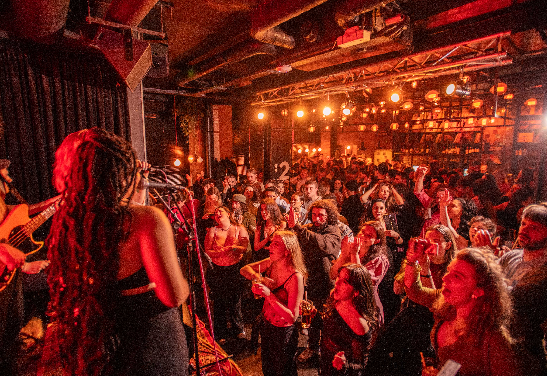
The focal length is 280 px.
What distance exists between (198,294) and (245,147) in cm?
645

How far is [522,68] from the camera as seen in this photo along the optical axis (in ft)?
23.9

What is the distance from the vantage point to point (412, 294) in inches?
82.4

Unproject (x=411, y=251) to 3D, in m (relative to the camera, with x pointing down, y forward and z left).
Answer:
(0.49, 2.16, -1.07)

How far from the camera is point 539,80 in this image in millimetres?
9195

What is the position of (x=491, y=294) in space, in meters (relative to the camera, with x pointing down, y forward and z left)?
(0.54, 1.42, -1.11)

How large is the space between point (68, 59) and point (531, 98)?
35.9 feet

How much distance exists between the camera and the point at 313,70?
21.0ft

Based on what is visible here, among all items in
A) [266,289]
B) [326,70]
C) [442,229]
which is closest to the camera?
[266,289]

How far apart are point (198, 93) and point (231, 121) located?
2.18 m

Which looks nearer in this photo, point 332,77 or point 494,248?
point 494,248

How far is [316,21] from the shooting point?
155 inches

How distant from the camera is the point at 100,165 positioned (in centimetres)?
111

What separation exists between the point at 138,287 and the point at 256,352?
209cm

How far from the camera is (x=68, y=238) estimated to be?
1.11m

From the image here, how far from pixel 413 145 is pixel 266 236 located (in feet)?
43.1

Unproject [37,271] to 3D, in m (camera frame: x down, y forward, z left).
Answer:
(0.70, 2.34, 1.98)

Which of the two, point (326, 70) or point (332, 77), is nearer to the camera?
point (326, 70)

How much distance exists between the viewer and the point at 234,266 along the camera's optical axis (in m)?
3.18

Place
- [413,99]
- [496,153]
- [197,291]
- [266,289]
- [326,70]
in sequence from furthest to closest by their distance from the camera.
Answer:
[496,153] > [413,99] > [326,70] > [197,291] > [266,289]

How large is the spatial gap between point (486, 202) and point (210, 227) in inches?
168

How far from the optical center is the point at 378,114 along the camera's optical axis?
14742 mm

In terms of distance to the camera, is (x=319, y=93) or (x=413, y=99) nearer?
(x=319, y=93)
